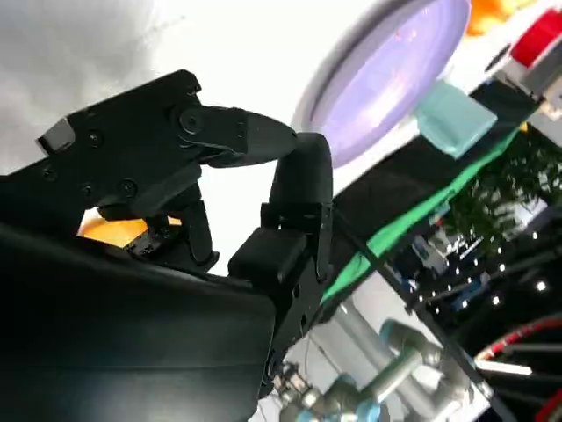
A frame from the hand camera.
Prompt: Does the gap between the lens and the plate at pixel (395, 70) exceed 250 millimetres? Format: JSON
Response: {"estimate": true}

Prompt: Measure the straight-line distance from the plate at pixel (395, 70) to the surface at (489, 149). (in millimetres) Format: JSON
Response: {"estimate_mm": 749}

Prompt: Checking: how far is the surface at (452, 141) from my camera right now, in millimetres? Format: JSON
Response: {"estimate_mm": 477}

